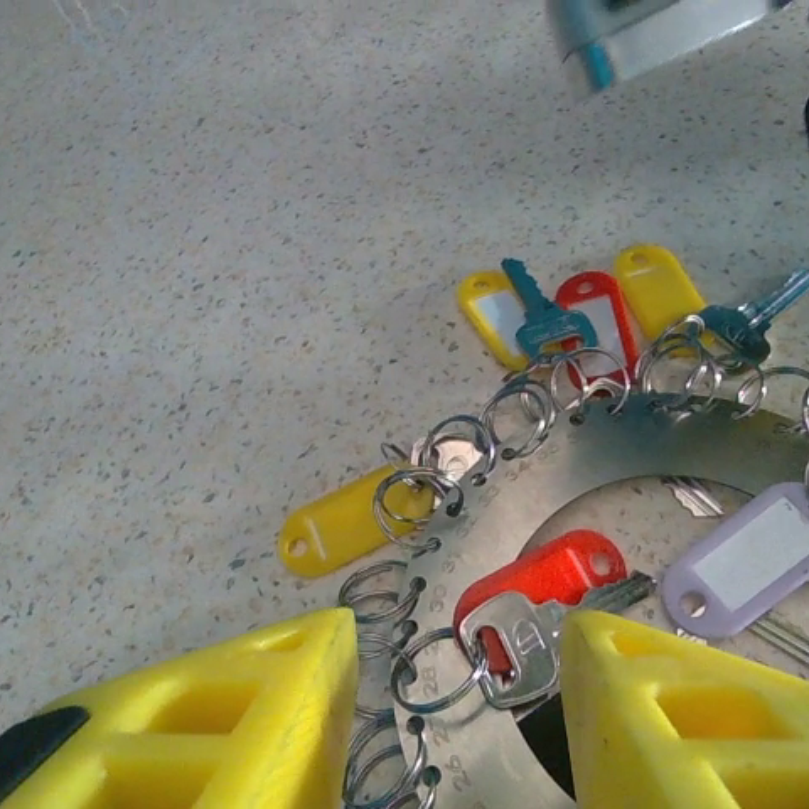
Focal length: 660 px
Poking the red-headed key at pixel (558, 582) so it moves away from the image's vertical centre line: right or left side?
left
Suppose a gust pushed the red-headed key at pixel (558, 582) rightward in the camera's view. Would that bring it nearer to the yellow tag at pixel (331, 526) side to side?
no
